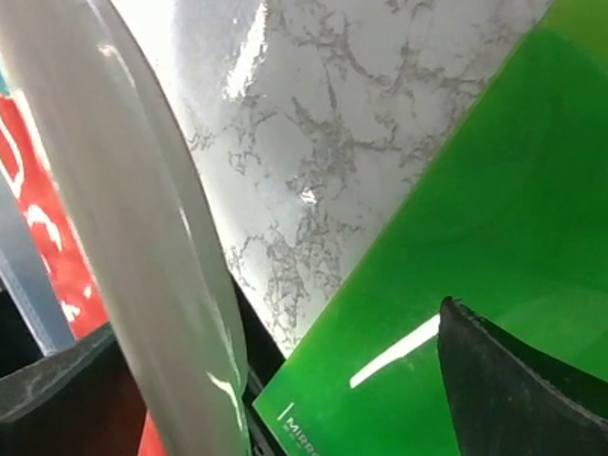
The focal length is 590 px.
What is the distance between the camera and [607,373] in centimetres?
14.8

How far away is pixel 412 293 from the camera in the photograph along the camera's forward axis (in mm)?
193

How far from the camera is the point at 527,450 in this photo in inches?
3.64

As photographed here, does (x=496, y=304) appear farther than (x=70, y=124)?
Yes

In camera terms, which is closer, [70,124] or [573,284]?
[70,124]

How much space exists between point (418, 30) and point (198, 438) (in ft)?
0.378

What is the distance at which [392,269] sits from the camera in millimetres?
196

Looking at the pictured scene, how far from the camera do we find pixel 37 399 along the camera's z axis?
0.088m

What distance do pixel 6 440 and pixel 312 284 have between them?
16.9 cm

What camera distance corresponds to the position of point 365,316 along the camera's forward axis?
0.710 feet

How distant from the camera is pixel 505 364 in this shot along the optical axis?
0.102 metres

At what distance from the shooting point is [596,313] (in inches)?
5.68

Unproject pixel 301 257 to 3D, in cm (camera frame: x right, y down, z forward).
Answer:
(-0.1, 1.2, 23.7)

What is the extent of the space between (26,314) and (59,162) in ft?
2.470

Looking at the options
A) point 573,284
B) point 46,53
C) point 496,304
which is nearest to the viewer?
point 46,53

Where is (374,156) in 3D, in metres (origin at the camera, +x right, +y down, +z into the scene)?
(0.022, -0.022, 0.184)

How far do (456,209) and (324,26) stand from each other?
6.8 centimetres

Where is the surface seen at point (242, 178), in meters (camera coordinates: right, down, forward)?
(-0.026, -0.020, 0.248)

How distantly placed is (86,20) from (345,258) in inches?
5.68

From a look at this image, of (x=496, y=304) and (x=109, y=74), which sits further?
(x=496, y=304)

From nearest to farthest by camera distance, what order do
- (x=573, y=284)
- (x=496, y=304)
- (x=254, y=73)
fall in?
(x=573, y=284) < (x=496, y=304) < (x=254, y=73)

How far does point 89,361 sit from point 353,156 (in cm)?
11.2

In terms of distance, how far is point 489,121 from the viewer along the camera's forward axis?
0.484 ft
